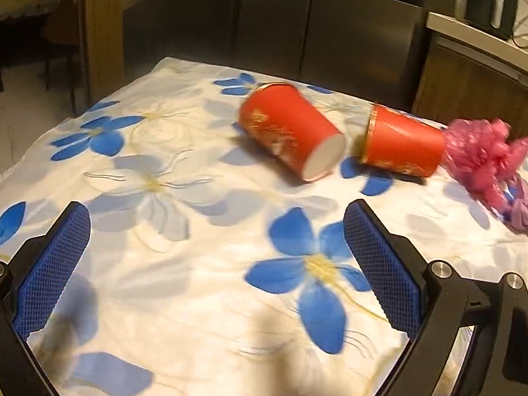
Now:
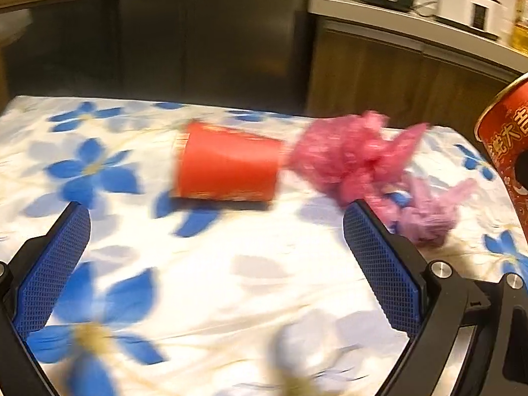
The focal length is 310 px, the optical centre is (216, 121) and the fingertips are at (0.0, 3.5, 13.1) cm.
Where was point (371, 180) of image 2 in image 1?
[496, 173]
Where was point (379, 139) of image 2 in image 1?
[504, 142]
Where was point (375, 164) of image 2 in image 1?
[501, 160]
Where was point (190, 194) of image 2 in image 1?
[374, 161]
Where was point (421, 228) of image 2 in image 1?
[527, 215]
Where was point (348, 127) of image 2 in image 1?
[482, 129]
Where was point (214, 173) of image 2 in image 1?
[395, 147]
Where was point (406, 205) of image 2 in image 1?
[515, 198]
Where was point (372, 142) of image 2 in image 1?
[500, 143]
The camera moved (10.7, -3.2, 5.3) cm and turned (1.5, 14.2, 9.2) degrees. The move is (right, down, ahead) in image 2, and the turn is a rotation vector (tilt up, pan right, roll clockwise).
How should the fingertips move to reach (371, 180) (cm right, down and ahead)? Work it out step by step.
In image 1: (496, 173)
Lens distortion: too large to triangulate
Estimated depth ≈ 23.2 cm
Right of the camera ≈ 13.0 cm
Down from the camera ≈ 4.9 cm
Offset = (right, down, depth) - fingertips = (13.0, 4.9, 23.2) - (0.0, 3.5, 13.1) = (13.0, 1.4, 10.1) cm
Between the fingers? no
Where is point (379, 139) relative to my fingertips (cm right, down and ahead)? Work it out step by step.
In image 1: (504, 142)
Lens distortion: too large to triangulate
Estimated depth ≈ 23.9 cm
Right of the camera ≈ 14.0 cm
Down from the camera ≈ 1.5 cm
Offset = (right, down, depth) - fingertips = (14.0, 1.5, 23.9) - (0.0, 3.5, 13.1) = (14.0, -2.0, 10.8) cm
Between the fingers? no
